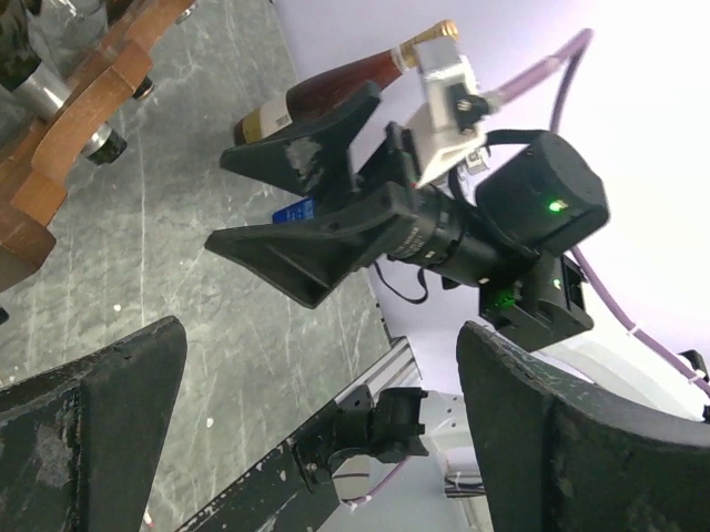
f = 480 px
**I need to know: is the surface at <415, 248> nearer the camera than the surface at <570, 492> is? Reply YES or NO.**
NO.

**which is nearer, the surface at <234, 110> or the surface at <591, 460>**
The surface at <591, 460>.

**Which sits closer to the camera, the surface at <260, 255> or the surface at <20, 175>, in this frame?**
The surface at <20, 175>.

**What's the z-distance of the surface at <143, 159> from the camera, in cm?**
~53.5 cm.

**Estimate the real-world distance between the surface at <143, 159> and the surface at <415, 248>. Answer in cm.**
~36.7 cm.

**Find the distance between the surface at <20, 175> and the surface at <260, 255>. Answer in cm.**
~13.3 cm.

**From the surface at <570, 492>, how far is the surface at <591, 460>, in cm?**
~1.0 cm.

